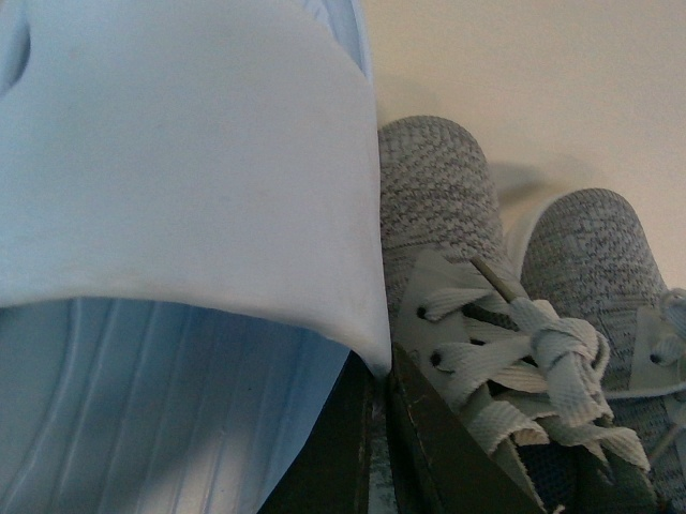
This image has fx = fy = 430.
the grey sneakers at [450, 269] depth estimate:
12.8 cm.
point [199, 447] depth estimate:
11.5 cm.
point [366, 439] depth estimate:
6.8 cm.
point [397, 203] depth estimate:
14.9 cm.
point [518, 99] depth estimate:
19.2 cm.
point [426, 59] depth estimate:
17.5 cm.
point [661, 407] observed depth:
14.4 cm.
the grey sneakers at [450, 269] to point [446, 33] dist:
10.0 cm.
